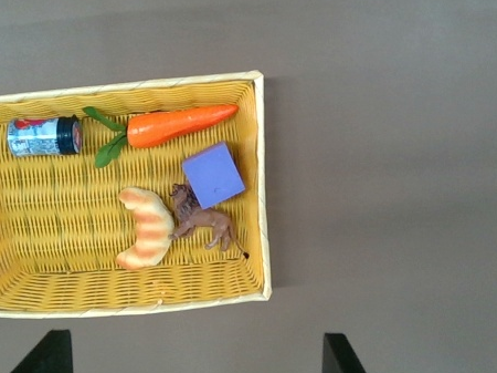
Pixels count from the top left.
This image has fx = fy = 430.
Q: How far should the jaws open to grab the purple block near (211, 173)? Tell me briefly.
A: From the image, the width of the purple block near (211, 173) is estimated at 5.9 centimetres.
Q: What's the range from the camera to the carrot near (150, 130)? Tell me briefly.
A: Relative to the camera, the carrot near (150, 130) sits at a depth of 52.6 centimetres.
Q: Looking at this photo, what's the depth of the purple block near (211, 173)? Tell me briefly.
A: The camera is separated from the purple block near (211, 173) by 52.4 centimetres.
